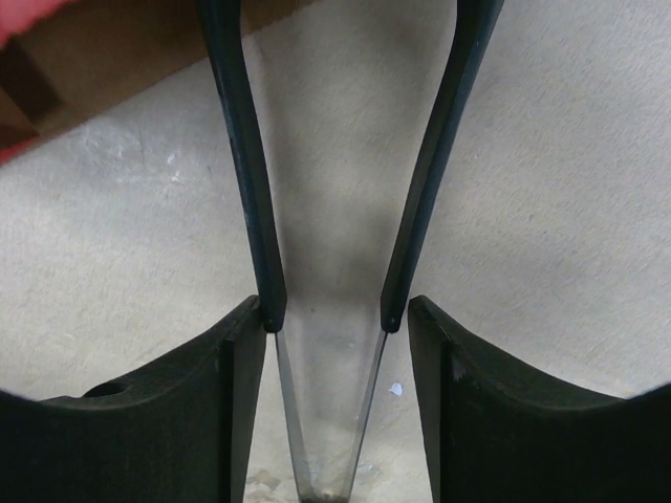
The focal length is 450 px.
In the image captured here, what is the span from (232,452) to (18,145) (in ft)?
0.38

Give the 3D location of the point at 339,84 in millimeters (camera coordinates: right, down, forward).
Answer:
(1, -48, 130)

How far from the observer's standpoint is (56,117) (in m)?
0.14

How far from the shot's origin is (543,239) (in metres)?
0.14

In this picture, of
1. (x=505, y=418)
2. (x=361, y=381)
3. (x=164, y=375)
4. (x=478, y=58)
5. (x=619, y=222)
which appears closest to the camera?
(x=505, y=418)

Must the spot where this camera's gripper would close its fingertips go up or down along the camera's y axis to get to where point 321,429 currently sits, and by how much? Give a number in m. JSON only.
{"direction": "down", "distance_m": 0.054}

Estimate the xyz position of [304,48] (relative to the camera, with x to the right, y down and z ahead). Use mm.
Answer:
(-9, -56, 126)

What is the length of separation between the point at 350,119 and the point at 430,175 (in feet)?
0.09

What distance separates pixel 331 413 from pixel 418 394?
5.9 cm

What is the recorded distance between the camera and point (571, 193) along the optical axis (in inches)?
5.46

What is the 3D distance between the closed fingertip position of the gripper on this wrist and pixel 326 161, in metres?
0.05

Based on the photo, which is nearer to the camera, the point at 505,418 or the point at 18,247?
the point at 505,418

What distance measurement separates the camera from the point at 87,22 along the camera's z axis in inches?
4.95

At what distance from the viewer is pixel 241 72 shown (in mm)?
121

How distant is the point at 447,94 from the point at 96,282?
0.13 m

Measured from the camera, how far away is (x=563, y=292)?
153 millimetres

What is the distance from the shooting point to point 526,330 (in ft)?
0.52

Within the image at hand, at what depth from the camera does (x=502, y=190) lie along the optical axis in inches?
5.49

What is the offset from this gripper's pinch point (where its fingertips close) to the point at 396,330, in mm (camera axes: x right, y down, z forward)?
(20, 9, 4)

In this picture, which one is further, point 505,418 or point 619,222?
point 619,222

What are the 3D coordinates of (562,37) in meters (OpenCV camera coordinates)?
(0.062, -0.058, 0.122)

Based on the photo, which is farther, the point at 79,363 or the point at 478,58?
the point at 79,363

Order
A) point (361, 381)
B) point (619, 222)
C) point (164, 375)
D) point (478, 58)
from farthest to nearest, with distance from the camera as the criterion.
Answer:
point (361, 381) → point (619, 222) → point (478, 58) → point (164, 375)

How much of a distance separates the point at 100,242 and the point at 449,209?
0.12 metres

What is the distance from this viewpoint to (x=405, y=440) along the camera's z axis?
0.599 feet

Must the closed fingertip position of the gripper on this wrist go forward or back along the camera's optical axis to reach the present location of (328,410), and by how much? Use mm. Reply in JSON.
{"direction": "forward", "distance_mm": 29}

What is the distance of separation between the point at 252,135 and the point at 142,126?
0.122ft
